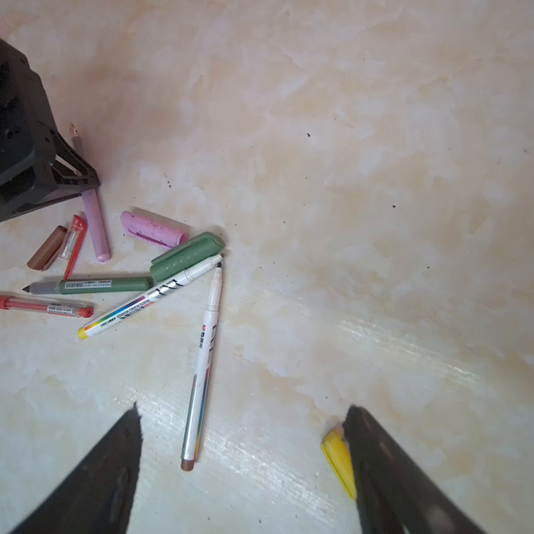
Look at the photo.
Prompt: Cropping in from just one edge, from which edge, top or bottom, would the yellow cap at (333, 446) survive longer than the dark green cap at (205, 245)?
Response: Top.

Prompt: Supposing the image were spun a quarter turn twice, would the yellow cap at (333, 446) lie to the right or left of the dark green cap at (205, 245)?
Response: Left.

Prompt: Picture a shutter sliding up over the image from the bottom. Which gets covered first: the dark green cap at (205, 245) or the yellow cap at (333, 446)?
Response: The yellow cap.

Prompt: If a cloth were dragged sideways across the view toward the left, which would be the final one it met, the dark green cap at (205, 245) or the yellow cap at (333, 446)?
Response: The dark green cap.

